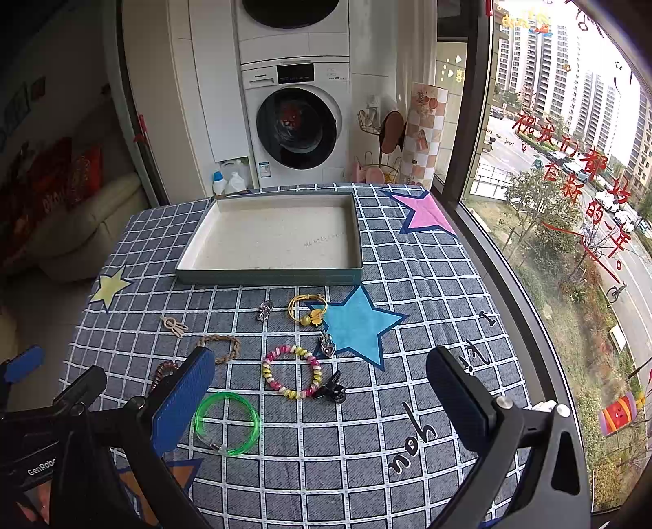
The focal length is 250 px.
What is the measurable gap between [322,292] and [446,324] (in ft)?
0.598

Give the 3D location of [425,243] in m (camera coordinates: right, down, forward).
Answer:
(0.193, -0.063, 0.422)

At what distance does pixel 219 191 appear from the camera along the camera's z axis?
137.3 centimetres

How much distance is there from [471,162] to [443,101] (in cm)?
36.6

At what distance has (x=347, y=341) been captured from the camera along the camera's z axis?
30.6 cm

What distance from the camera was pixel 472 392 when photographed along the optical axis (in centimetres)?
6.8

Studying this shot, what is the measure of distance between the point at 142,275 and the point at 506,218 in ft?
4.432

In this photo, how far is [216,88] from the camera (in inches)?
40.48

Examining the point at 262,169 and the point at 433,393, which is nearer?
the point at 433,393

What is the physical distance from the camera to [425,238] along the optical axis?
43.2 cm

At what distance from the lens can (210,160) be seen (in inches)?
52.06

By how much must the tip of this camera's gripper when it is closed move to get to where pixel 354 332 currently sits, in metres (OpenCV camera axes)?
(0.044, 0.033, 0.185)

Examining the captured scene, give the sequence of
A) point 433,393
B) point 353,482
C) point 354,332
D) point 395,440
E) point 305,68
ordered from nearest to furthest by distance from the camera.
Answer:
1. point 353,482
2. point 395,440
3. point 433,393
4. point 354,332
5. point 305,68

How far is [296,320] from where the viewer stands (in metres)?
0.322

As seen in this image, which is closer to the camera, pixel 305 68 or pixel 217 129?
pixel 305 68

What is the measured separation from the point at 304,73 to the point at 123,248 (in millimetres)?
1232

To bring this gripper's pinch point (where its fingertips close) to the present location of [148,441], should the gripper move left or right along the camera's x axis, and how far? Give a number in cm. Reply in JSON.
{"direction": "left", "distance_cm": 4.9}

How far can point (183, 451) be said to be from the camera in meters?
0.207

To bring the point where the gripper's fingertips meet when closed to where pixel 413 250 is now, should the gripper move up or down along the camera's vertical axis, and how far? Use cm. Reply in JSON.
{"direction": "up", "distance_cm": 8.3}

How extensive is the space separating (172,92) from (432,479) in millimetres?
1464

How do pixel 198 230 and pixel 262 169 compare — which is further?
pixel 262 169

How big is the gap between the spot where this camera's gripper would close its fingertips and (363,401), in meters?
0.168

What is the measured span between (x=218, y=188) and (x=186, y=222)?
1.010 metres

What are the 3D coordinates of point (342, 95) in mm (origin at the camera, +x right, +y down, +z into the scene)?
(134, -1026, 1132)

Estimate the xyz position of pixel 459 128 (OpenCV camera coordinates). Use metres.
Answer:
(0.677, -0.723, 0.915)

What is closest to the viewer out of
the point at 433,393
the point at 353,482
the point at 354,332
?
the point at 353,482

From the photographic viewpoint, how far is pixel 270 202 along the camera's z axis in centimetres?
49.3
